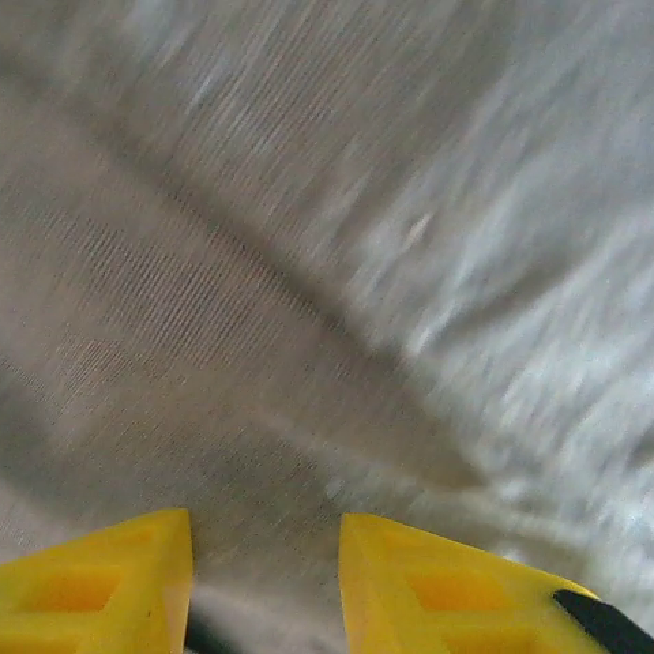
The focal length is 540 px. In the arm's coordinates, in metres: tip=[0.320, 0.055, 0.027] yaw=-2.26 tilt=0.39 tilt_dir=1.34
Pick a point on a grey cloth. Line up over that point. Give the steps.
Grey cloth: pixel (277, 266)
Spot straight below the gripper: (273, 521)
Gap right in the image ≈ -0.003 m
Gap up in the image ≈ 0.045 m
Image right, in the arm's axes = (cos(yaw), sin(yaw)) = (cos(-2.26), sin(-2.26)) = (-0.636, -0.772)
Image up, in the arm's axes = (-sin(yaw), cos(yaw)) = (0.772, -0.636)
Move = gap right * image right + gap up * image up = -0.003 * (-0.636, -0.772) + 0.045 * (0.772, -0.636) = (0.037, -0.026) m
New position = tip + move = (0.320, 0.055) + (0.037, -0.026) = (0.357, 0.029) m
Distance to move = sqrt(0.037^2 + (-0.026)^2) = 0.045 m
Lined up before moving (within 0.02 m)? 0.045 >= 0.02, so no
